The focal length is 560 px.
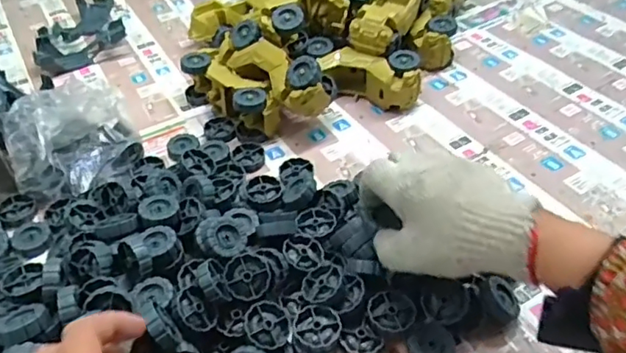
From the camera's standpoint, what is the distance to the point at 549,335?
0.414m

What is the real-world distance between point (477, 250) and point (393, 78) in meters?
0.332

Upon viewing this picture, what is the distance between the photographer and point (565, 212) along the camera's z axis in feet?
1.922

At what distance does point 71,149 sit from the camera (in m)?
0.613

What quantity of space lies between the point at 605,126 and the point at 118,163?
0.557 m

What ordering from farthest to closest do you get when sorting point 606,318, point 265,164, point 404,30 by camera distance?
1. point 404,30
2. point 265,164
3. point 606,318

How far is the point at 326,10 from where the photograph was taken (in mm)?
731

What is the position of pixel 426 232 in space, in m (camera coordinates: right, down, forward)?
(0.083, 0.041, 0.412)

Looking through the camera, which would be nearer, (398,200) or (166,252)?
(398,200)

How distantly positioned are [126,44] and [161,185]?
387mm

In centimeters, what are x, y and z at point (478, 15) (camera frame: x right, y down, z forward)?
(25.0, -24.3, 85.6)

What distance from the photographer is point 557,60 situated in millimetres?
759

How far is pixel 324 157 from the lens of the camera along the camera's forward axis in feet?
2.138

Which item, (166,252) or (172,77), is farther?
(172,77)

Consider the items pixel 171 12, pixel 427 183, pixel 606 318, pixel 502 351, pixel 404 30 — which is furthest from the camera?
pixel 171 12

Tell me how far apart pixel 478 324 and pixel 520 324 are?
0.138 ft

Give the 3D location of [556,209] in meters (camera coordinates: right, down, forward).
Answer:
(0.253, 0.034, 0.591)

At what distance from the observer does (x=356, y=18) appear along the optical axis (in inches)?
27.37

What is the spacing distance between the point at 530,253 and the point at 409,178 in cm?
10.6

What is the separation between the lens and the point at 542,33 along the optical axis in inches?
31.64

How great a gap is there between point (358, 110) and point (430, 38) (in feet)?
0.441

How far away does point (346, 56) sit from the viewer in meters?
0.699

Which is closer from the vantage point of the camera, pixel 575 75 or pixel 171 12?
pixel 575 75
